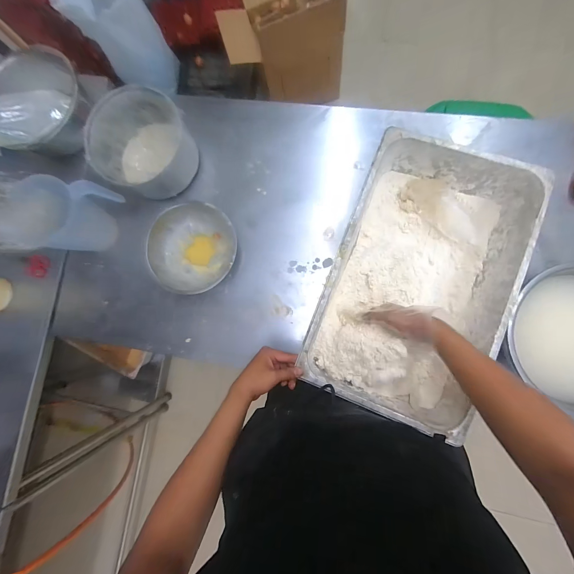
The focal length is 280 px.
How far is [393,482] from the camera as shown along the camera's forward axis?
1.475 feet

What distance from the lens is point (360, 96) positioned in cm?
172.5

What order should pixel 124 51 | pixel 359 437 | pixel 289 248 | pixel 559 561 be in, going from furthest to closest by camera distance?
1. pixel 124 51
2. pixel 289 248
3. pixel 359 437
4. pixel 559 561

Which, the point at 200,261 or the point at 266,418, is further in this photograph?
the point at 200,261

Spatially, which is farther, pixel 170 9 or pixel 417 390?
pixel 170 9

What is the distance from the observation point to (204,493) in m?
0.427

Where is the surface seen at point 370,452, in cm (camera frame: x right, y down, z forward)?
(14.4, 28.3, 47.9)

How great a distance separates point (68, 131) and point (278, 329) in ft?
2.409

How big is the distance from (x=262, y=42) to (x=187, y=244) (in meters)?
1.122

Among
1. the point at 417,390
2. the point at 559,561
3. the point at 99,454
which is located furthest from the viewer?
the point at 99,454

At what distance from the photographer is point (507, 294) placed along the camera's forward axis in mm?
514

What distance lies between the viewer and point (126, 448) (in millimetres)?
1605

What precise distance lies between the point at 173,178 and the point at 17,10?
1.379 m

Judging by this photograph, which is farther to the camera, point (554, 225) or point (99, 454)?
point (99, 454)

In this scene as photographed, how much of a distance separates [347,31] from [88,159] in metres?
1.943

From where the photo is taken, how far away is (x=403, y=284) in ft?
2.173

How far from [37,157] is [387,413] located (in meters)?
1.075

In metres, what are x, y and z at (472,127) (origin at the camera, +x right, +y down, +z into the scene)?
(0.455, -0.390, 0.684)

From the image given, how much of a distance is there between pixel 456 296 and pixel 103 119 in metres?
0.929

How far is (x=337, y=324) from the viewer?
603 millimetres

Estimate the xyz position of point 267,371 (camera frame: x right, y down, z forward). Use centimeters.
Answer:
(-3.5, 15.3, 50.3)

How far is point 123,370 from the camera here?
139.4 cm

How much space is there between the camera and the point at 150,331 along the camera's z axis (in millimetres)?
715
